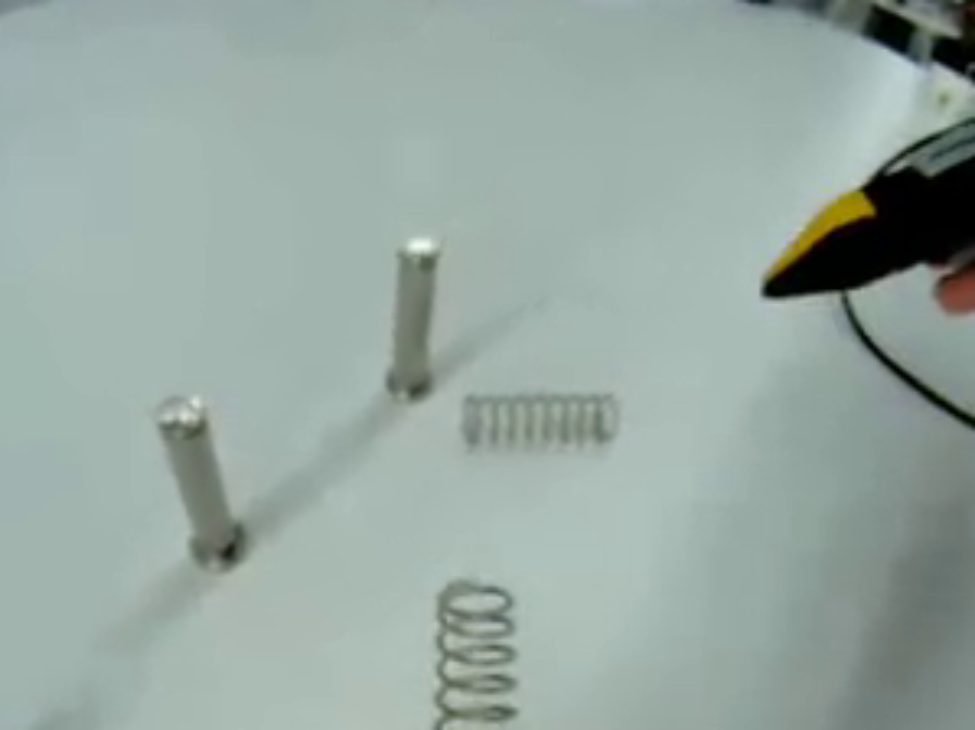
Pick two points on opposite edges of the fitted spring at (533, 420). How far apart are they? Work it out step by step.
Physical size ≈ 5.5 cm
Edges: (464, 420), (617, 420)
Size in the image = 617 - 464 = 153 px
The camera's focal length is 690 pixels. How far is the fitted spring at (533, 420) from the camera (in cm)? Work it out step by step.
Depth = focal length * physical size / size in the image = 690 * 5.5 / 153 = 24.8 cm
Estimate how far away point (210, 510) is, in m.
0.17
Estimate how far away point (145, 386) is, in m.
0.23
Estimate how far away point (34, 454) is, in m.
0.21
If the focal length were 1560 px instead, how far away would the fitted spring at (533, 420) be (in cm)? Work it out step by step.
Depth = focal length * physical size / size in the image = 1560 * 5.5 / 153 = 56.1 cm
